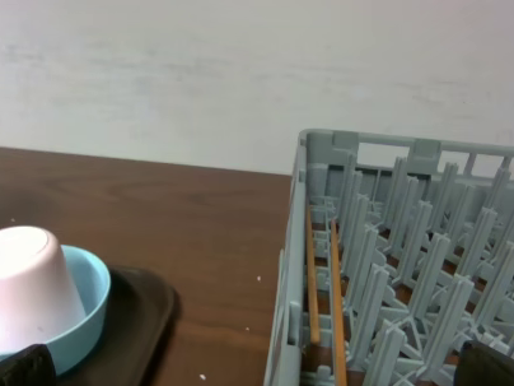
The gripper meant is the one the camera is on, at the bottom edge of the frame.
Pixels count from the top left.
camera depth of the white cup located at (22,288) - 24.9 cm
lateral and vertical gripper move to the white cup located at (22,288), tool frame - left: 13.6 cm; down: 6.6 cm
